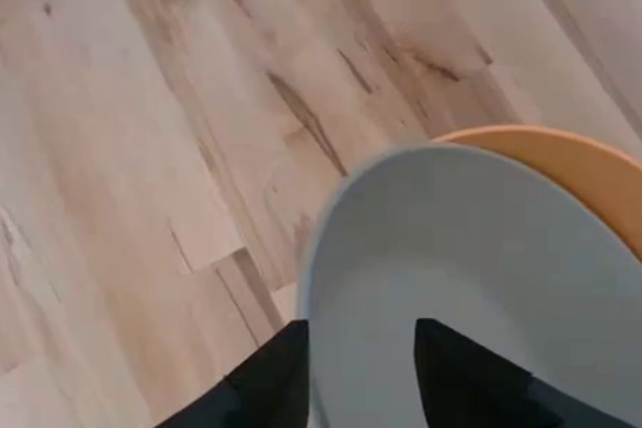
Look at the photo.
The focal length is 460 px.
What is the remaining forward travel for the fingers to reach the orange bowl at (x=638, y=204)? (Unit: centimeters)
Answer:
Approximately 8.8cm.
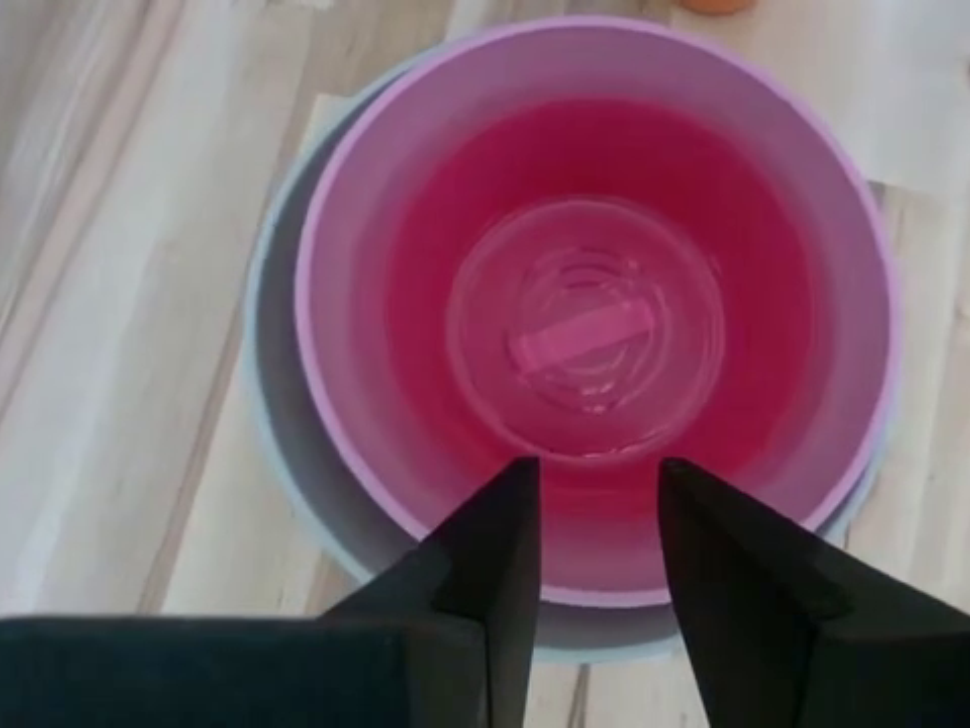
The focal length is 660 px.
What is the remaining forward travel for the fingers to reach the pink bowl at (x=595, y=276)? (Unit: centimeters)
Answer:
Approximately 12.7cm.
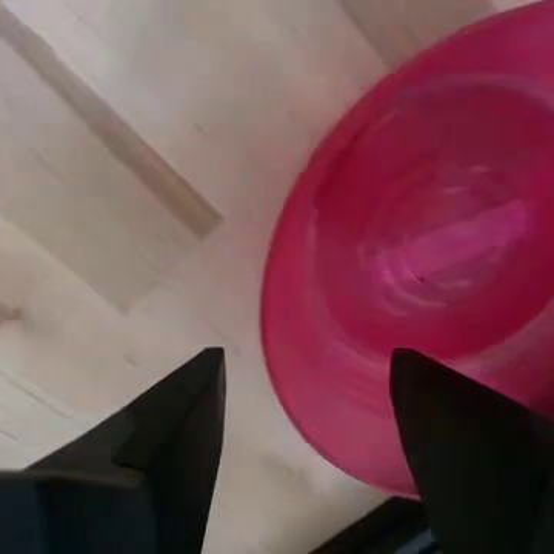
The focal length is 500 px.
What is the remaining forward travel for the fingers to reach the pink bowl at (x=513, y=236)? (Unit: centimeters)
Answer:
Approximately 4.6cm.
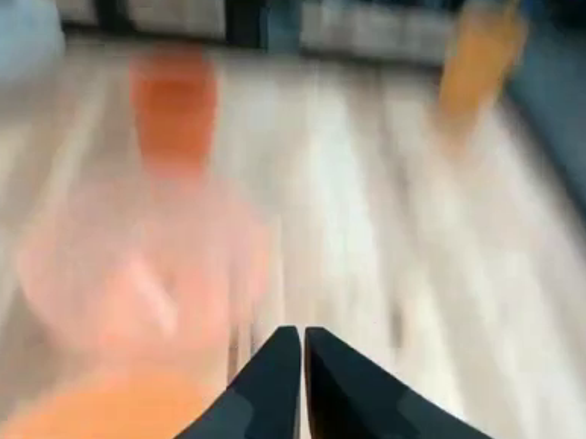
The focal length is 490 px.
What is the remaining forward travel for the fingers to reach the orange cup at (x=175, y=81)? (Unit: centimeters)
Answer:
Approximately 33.7cm.
